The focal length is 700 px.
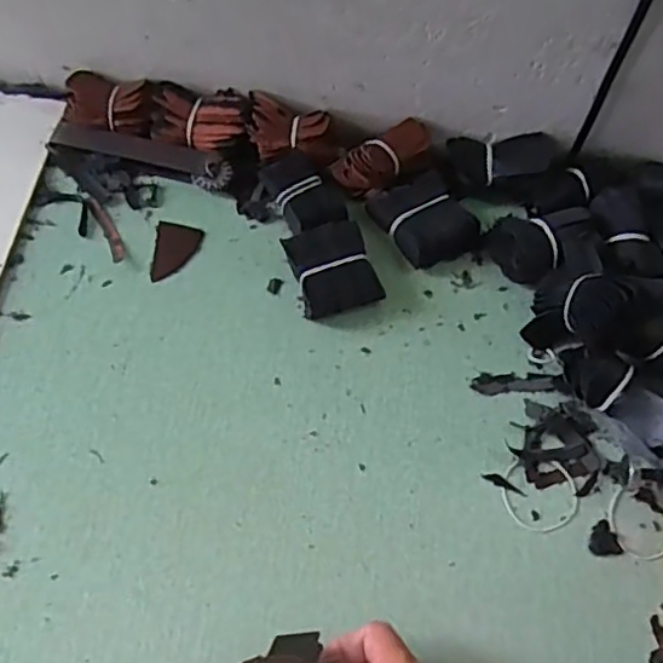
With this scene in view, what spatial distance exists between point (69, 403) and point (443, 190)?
1.073ft

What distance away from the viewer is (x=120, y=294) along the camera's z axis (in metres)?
0.538

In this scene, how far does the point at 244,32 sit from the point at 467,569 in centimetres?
41.1

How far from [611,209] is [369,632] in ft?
1.190

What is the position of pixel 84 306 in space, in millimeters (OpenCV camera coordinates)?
(-190, -19, 534)

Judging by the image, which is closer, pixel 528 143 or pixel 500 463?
pixel 500 463

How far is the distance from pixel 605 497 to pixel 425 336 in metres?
0.170

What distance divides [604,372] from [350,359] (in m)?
0.182

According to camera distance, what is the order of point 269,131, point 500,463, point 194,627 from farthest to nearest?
point 269,131 → point 500,463 → point 194,627

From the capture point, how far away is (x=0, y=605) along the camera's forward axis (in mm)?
447

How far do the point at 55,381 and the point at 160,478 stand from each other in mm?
109

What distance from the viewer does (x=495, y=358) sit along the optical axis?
52.8 centimetres

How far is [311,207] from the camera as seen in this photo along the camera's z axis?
1.783 feet

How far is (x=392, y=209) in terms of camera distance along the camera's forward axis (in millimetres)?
552

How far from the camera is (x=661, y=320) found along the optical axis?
491mm

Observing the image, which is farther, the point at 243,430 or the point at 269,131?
the point at 269,131

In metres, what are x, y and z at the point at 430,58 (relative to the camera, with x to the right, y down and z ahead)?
(0.072, -0.200, 0.512)

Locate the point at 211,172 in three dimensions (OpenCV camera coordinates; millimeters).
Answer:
(-98, -129, 566)

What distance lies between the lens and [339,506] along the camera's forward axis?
479 mm

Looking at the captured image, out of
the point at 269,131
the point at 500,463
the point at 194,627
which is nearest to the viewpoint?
the point at 194,627

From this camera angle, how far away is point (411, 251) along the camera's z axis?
0.543 metres

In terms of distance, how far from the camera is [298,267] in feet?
1.728
